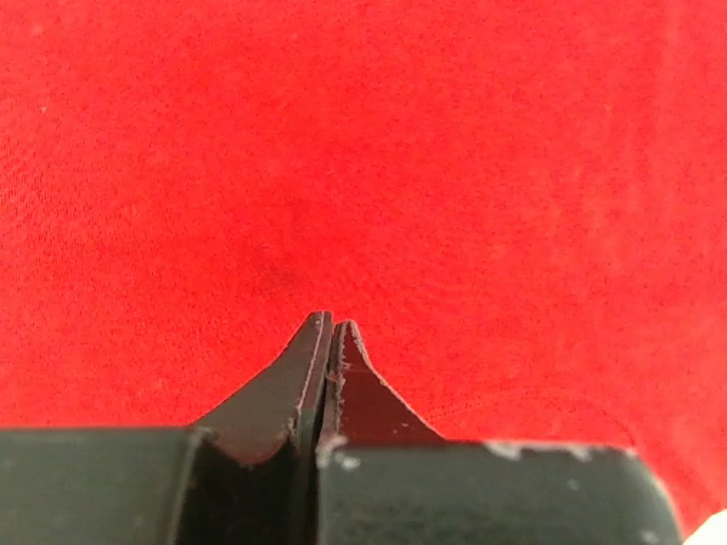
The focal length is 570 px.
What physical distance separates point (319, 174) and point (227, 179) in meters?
0.029

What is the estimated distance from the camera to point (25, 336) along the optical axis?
0.170 metres

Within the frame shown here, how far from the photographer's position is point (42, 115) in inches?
5.91

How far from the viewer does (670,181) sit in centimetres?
22.0

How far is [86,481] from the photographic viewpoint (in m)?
0.031

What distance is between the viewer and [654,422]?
0.892ft

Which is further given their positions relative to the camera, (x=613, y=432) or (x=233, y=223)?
(x=613, y=432)

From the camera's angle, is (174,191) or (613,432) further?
(613,432)

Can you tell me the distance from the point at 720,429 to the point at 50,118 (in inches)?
12.82

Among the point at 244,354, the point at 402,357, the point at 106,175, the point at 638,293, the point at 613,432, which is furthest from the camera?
the point at 613,432

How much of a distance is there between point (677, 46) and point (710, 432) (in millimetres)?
195

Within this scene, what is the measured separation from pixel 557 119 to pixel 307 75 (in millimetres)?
89

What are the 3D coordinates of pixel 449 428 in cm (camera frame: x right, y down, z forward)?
(3.6, 6.4, 23.5)

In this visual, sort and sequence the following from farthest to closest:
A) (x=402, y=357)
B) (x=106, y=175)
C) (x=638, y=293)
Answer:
1. (x=638, y=293)
2. (x=402, y=357)
3. (x=106, y=175)

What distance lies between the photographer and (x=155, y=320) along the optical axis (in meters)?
0.181

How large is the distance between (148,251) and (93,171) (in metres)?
0.029

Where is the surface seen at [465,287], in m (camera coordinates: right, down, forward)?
(0.038, 0.006, 0.211)

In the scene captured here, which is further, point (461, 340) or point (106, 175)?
point (461, 340)

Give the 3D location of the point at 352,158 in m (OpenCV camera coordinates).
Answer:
(-0.004, -0.037, 0.181)

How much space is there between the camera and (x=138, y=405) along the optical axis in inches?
7.45

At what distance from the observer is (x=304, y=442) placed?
0.072 metres

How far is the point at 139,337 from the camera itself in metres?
0.181
